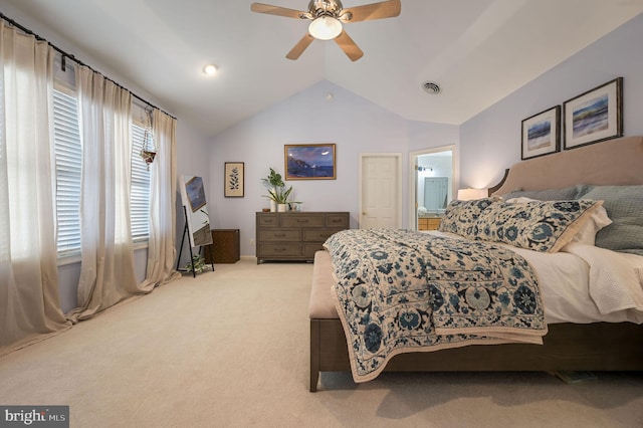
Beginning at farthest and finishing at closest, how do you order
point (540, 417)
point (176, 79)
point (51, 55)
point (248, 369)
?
point (176, 79), point (51, 55), point (248, 369), point (540, 417)

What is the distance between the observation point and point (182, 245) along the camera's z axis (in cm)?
368

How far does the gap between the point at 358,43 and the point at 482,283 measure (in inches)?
131

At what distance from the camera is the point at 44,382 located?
54.8 inches

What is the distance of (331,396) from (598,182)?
2405 millimetres

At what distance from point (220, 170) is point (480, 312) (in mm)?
4812

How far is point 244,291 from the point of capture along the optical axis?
9.66 feet

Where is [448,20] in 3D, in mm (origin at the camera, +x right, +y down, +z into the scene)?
(1223, -1861, 2420)

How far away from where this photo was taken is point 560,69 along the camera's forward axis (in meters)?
2.35

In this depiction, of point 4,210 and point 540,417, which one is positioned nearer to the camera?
point 540,417

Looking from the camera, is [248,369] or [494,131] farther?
[494,131]

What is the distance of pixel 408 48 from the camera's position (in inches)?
117

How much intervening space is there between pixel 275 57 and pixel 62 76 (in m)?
2.33

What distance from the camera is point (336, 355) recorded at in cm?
130

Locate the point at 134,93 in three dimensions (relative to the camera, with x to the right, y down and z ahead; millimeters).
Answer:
(-2232, -1430, 2996)

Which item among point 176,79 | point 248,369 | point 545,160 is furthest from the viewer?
point 176,79

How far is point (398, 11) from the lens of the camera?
1866 mm

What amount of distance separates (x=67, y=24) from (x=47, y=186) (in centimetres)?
135

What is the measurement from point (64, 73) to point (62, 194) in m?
1.04

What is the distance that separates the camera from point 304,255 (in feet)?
14.5

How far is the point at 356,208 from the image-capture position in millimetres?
4855

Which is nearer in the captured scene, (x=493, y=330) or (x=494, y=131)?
(x=493, y=330)

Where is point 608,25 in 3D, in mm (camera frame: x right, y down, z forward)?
(2167, -1423, 1900)
